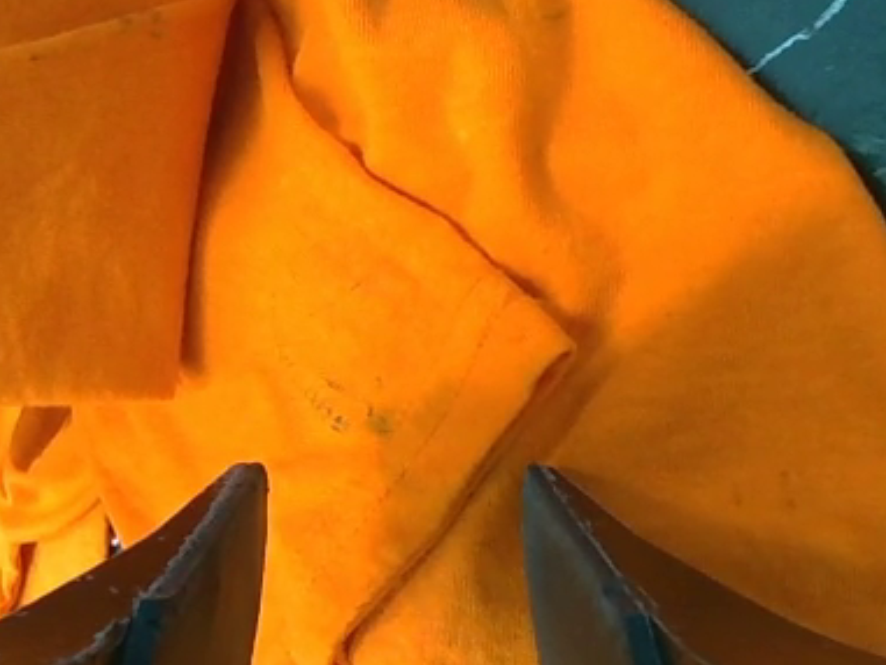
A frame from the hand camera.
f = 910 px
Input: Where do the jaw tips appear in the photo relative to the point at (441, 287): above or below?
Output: Below
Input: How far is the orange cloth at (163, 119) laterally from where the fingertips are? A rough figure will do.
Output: Left: 0.04 m
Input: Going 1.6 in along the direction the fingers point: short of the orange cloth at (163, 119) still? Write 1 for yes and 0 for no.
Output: 1
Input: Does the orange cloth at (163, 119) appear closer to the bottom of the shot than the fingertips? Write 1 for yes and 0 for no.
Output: 0
